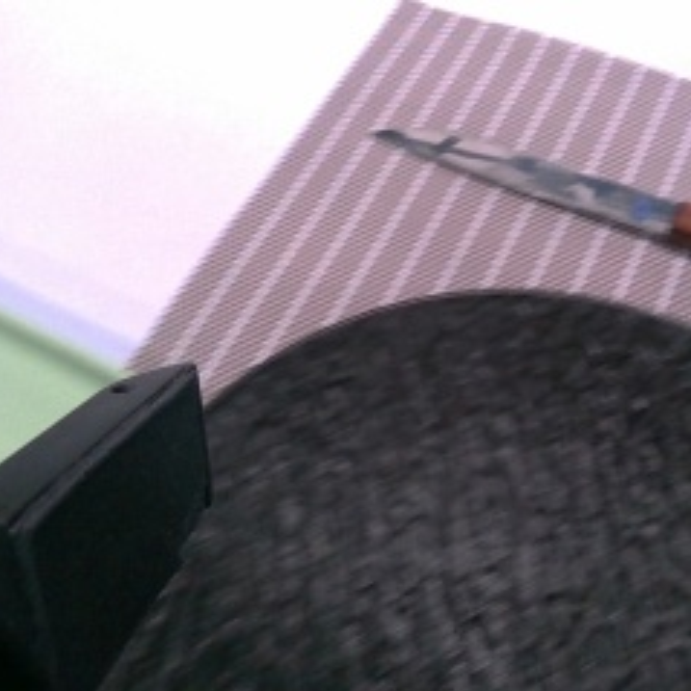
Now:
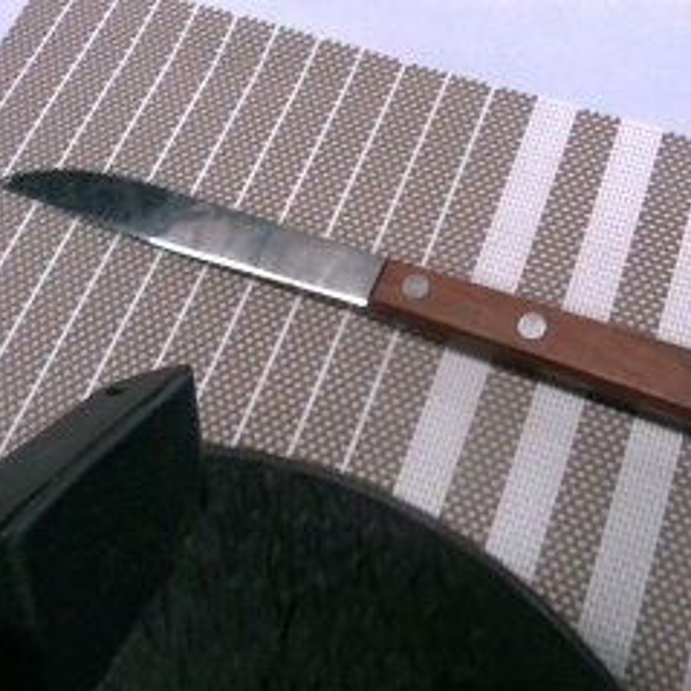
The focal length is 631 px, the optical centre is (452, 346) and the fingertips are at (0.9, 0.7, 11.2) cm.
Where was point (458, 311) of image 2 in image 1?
out of view
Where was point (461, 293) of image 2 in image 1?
out of view
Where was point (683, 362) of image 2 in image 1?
out of view
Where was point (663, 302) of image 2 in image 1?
out of view
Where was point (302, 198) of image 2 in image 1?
[603, 161]
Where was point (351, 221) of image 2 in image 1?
[643, 179]
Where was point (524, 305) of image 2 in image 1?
out of view
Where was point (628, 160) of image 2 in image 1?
out of view
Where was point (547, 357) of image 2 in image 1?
out of view
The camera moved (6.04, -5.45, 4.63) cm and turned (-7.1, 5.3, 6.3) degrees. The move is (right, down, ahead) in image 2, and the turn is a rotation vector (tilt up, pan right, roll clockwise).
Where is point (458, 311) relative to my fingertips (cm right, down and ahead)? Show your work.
Match in image 1: out of view, so can't triangulate
Depth by eye ≈ 13.6 cm
Right of the camera = (x - centre x) * depth / focal length = (458 - 452) * 13.6 / 631 = 0.1 cm
Down from the camera = (y - centre y) * depth / focal length = (311 - 346) * 13.6 / 631 = -0.8 cm
From the fingertips = (right, down, depth) - fingertips = (0.1, -0.8, 13.6) - (0.9, 0.7, 11.2) = (-0.8, -1.5, 2.4) cm
Between the fingers? no
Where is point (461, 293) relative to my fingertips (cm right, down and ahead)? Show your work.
Match in image 1: out of view, so can't triangulate
Depth by eye ≈ 13.7 cm
Right of the camera = (x - centre x) * depth / focal length = (461 - 452) * 13.7 / 631 = 0.2 cm
Down from the camera = (y - centre y) * depth / focal length = (293 - 346) * 13.7 / 631 = -1.2 cm
From the fingertips = (right, down, depth) - fingertips = (0.2, -1.2, 13.7) - (0.9, 0.7, 11.2) = (-0.7, -1.9, 2.5) cm
Between the fingers? no
